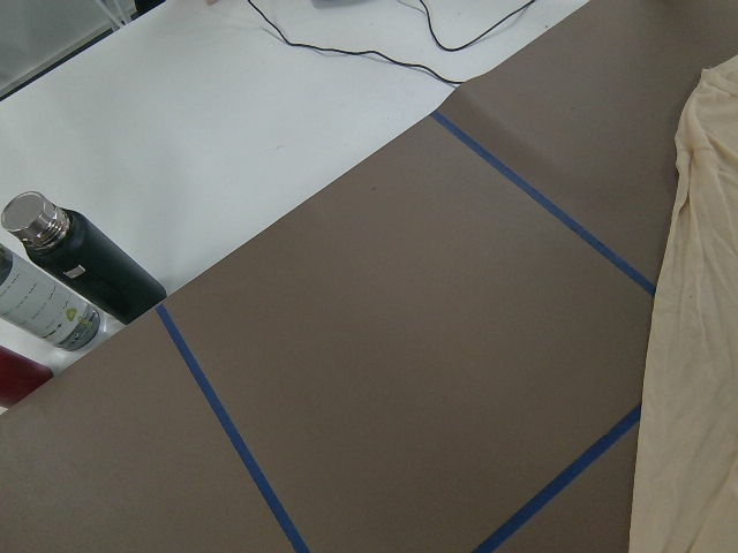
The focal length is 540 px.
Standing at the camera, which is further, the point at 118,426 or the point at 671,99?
the point at 671,99

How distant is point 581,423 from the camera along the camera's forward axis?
18.56 inches

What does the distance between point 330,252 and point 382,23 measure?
1.736ft

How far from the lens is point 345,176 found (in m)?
0.644

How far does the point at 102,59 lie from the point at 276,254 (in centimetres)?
68.5

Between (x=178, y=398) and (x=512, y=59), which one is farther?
(x=512, y=59)

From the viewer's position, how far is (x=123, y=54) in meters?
1.004

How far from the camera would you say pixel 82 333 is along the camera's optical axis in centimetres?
69.7

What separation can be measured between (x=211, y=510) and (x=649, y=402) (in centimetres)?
40.4

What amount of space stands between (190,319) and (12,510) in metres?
0.249

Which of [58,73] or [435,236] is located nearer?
[435,236]

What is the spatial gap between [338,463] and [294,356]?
117 mm

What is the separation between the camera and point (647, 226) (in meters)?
0.548

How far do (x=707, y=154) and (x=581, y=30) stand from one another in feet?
0.807

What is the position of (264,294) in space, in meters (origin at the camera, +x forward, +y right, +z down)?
(0.587, -0.115, 0.016)

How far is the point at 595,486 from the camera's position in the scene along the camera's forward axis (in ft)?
1.466

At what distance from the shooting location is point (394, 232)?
59.7 cm

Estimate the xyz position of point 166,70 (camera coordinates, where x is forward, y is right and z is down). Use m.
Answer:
(0.962, -0.364, -0.375)

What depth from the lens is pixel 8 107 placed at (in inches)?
38.90

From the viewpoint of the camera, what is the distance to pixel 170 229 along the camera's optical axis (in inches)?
30.97

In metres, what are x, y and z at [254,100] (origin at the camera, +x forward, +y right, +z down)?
(0.887, -0.191, -0.296)

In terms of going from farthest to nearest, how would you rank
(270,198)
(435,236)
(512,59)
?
(270,198)
(512,59)
(435,236)

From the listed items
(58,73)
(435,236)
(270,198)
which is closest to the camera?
(435,236)
